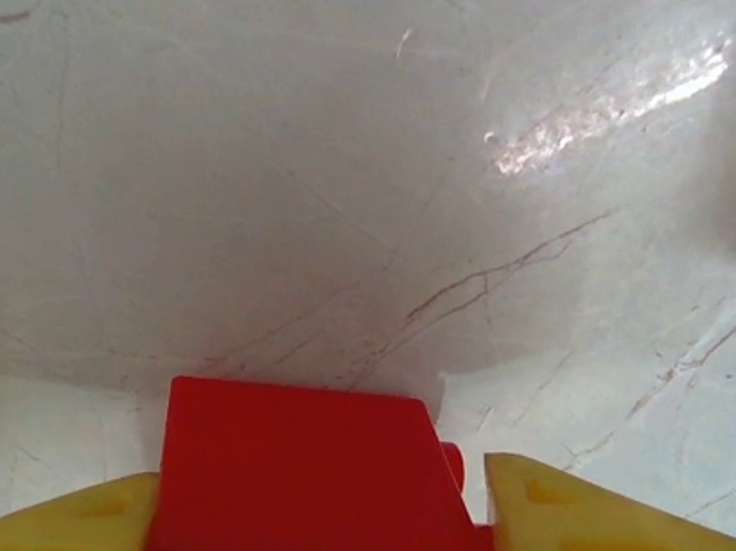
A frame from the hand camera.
Of the two, the surface at [8, 528] and the surface at [657, 166], which is closest to the camera? Answer in JSON. -> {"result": "surface at [8, 528]"}
Give the depth of the red lego at [295, 478] relative to the camera. Use cm. Answer in JSON. -> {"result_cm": 9.0}
Can you tell how far the surface at [259, 458] is from the camera, in cm? Answer in JSON. -> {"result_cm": 9.3}
Estimate the camera's range to the surface at [447, 365]. Use cm. Answer in JSON. -> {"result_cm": 11.0}
